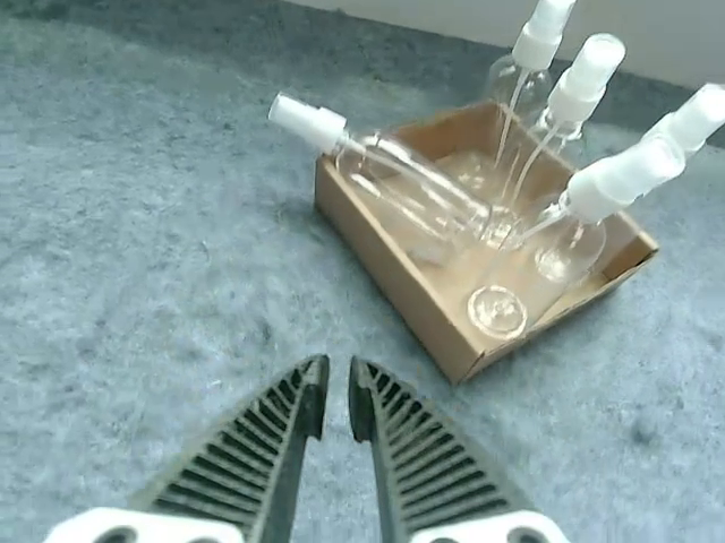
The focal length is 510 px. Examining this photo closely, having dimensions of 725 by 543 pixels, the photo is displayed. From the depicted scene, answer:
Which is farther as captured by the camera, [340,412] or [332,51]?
[332,51]

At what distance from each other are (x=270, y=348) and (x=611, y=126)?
13.86 inches

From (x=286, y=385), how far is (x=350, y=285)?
0.194 m

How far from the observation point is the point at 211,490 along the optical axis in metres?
0.078

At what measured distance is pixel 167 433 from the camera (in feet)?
0.785

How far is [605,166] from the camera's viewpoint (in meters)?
0.204

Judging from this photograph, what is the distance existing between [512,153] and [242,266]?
0.640 feet

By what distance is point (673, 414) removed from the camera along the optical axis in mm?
294

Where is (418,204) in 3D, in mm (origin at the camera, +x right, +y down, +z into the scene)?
(28, -45, 334)

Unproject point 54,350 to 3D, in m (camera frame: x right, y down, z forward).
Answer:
(-0.157, 0.038, 0.251)

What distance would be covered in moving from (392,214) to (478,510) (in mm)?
254

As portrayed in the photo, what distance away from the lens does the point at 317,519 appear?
230 mm

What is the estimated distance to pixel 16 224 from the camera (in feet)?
0.939

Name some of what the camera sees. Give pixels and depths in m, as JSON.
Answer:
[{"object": "box", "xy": [385, 265], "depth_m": 0.284}]

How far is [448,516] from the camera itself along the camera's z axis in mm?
87

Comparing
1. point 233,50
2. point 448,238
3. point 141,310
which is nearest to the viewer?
point 141,310

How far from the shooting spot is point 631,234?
0.312 m

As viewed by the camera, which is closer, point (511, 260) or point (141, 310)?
point (141, 310)
